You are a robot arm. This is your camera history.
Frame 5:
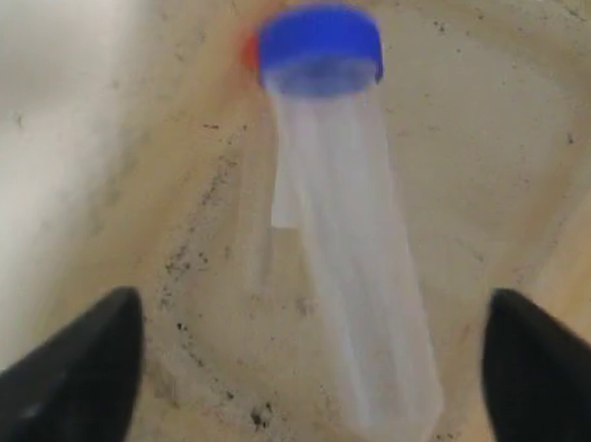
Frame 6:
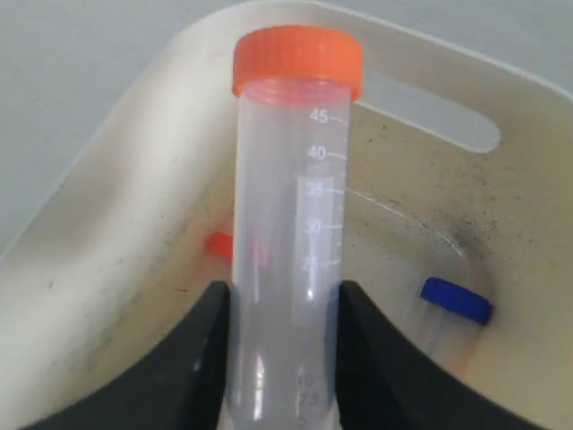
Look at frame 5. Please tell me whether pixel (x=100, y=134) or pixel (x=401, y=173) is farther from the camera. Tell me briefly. Pixel (x=401, y=173).
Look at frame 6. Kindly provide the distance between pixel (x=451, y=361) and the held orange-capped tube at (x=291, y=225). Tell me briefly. Best guess: 0.197 meters.
